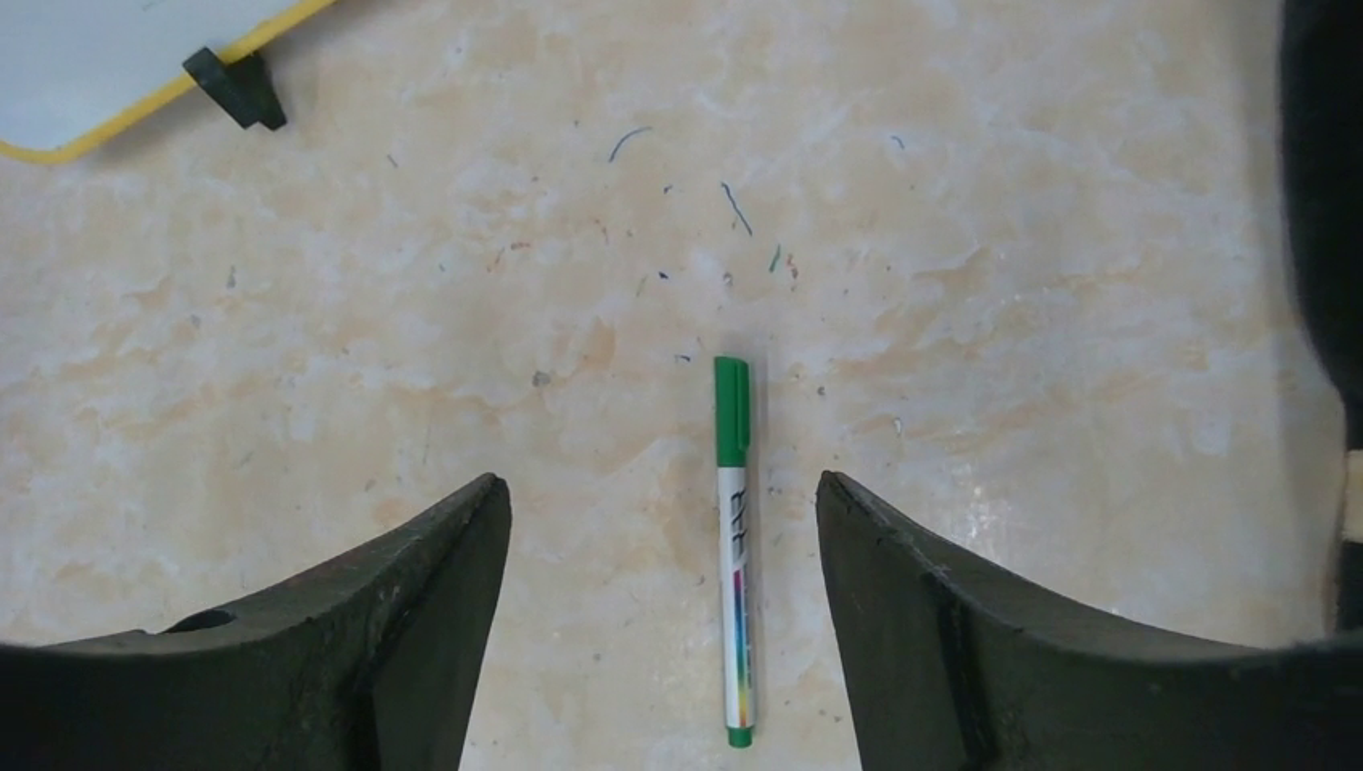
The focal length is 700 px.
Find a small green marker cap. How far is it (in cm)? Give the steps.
Pixel: (730, 368)
Edges: (731, 357), (734, 466)
Apparent size = √((734 − 731)² + (466 − 357)²) = 109 px
Physical size ≈ 4.0 cm
Distance = focal length × physical size ÷ apparent size = 700 × 4.0 ÷ 109 = 25.7 cm
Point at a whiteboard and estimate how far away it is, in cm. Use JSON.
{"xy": [92, 52], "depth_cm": 28.0}
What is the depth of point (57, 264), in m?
0.326
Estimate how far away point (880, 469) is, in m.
0.256
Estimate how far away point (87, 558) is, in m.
0.308
